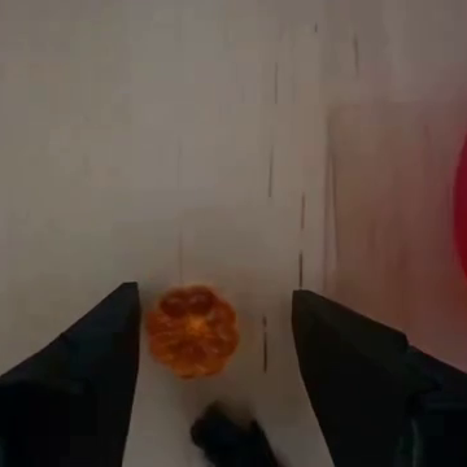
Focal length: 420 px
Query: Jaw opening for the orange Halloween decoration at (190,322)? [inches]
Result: 0.9 inches
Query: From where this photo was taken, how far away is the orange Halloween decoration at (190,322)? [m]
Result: 0.107 meters
